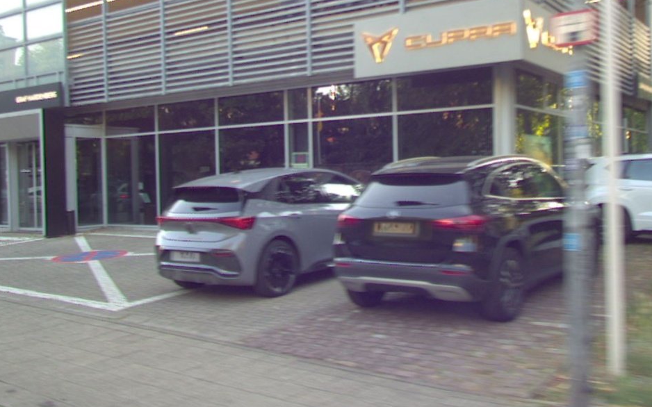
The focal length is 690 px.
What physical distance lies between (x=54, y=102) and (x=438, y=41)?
10736mm

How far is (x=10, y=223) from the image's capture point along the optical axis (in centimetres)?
1946

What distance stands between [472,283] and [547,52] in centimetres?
698

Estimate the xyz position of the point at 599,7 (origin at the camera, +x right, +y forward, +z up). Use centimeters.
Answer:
(160, 398, 111)

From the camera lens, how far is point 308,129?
1462 cm

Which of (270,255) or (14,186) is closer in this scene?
(270,255)

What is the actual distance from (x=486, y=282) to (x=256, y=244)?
2.99m

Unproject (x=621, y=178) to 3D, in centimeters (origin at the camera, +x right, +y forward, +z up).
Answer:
(512, 1188, 42)

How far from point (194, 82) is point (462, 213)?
11566mm

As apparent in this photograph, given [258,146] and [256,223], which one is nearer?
[256,223]

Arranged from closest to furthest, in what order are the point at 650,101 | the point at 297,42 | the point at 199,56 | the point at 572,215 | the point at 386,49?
the point at 572,215
the point at 386,49
the point at 297,42
the point at 199,56
the point at 650,101

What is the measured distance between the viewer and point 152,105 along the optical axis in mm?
17412

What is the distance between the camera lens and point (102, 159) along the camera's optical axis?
61.2 feet

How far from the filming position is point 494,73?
13221 mm

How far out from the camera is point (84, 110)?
19155 millimetres

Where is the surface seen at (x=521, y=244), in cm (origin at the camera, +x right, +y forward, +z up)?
(198, 696, -40)

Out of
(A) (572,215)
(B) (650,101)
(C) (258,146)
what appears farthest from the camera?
(C) (258,146)

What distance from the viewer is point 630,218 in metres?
11.8

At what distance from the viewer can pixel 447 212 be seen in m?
6.42

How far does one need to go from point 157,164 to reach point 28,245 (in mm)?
3468

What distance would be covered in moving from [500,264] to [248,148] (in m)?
31.2

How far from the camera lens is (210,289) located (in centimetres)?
934
